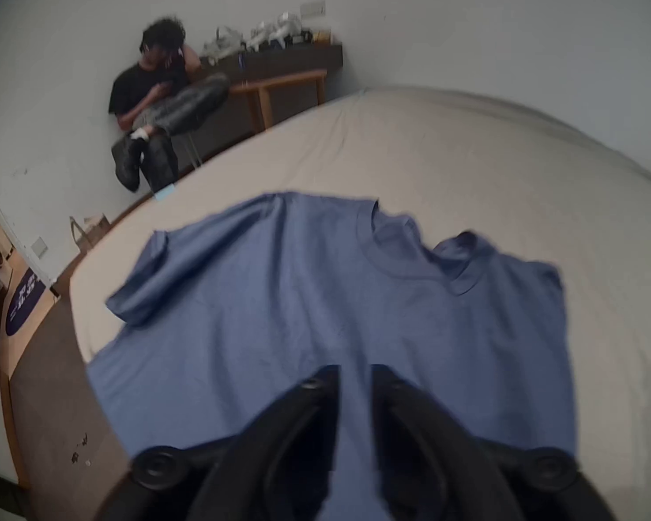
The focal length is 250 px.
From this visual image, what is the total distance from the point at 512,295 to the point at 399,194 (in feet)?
0.68

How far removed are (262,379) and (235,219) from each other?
20.8cm

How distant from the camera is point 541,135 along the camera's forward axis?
54.4 cm

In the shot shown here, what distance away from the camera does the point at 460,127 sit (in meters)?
0.55

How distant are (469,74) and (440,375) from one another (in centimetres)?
130.6

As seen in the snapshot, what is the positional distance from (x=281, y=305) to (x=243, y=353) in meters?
0.06

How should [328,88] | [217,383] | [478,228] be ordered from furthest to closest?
1. [328,88]
2. [478,228]
3. [217,383]

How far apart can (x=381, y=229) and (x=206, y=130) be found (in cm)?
172.6

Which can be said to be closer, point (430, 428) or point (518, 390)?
point (430, 428)

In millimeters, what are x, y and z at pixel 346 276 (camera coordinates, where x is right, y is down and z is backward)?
(21, 16, -249)

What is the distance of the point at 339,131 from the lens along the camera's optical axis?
1.816 feet

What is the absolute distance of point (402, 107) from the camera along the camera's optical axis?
70.3 centimetres

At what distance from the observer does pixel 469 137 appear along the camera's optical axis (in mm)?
496

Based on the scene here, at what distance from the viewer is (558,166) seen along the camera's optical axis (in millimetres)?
393

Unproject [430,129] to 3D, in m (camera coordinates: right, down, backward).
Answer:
(0.254, -0.331, -0.534)

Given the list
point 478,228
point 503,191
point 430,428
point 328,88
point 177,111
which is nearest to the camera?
point 430,428

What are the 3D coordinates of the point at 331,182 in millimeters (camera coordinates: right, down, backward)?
(7, -122, -380)

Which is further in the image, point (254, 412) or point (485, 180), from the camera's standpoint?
point (485, 180)

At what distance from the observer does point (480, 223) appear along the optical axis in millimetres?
280

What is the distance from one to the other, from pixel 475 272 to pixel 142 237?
0.49m

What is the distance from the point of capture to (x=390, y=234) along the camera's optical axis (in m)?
0.28

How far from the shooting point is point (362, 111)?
68.2cm

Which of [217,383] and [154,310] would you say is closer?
[217,383]
